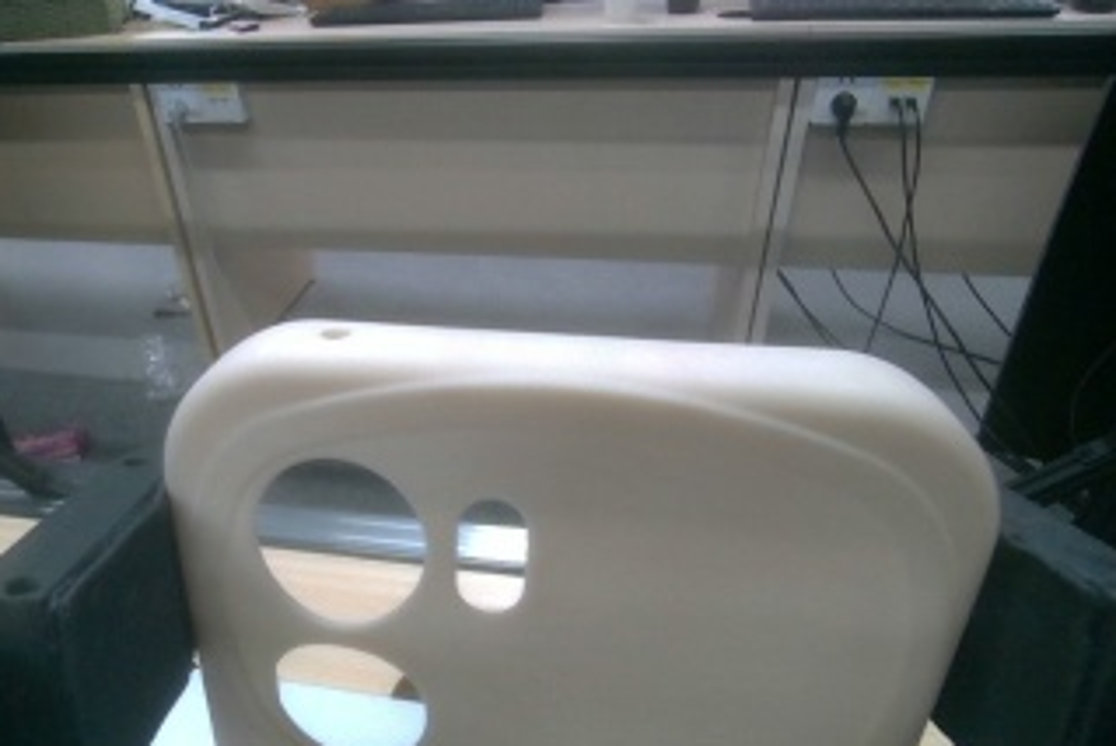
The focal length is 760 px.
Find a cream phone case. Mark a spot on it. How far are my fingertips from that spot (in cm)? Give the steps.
Where the fingertips would meet: pixel (518, 465), depth ~ 11.2 cm
Cream phone case: pixel (592, 579), depth ~ 7.7 cm
Ahead = object depth - fingertip depth = 7.7 - 11.2 = -3.5 cm
Right of the fingertips ~ 0.5 cm
Down from the fingertips ~ 1.0 cm
Total distance = sqrt(ahead**2 + right**2 + down**2) = sqrt((-3.5)**2 + 0.5**2 + 1.0**2) = 3.7 cm
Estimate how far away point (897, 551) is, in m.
0.071
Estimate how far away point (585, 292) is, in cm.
212.2
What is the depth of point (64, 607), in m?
0.066
